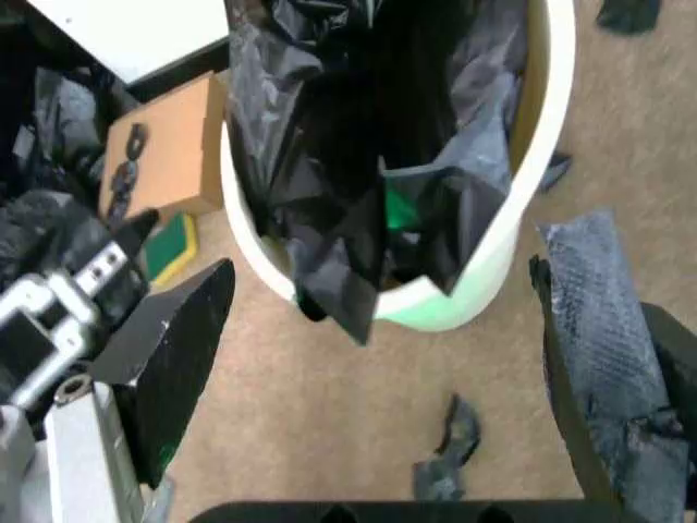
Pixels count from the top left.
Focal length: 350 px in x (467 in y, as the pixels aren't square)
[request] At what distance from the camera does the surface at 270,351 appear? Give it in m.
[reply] It's about 0.567 m away.
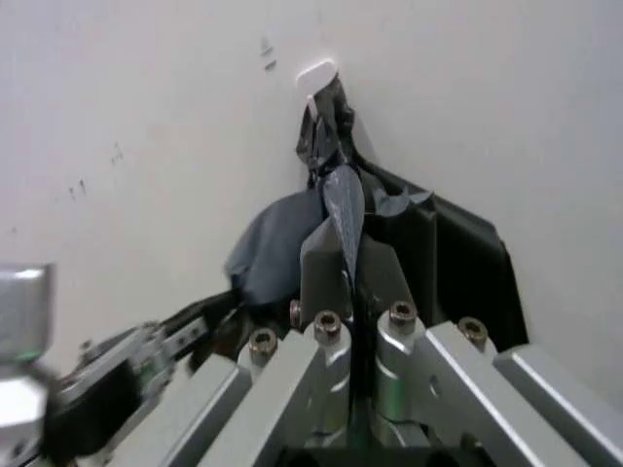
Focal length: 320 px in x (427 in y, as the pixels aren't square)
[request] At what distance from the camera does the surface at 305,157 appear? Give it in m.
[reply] It's about 0.320 m away.
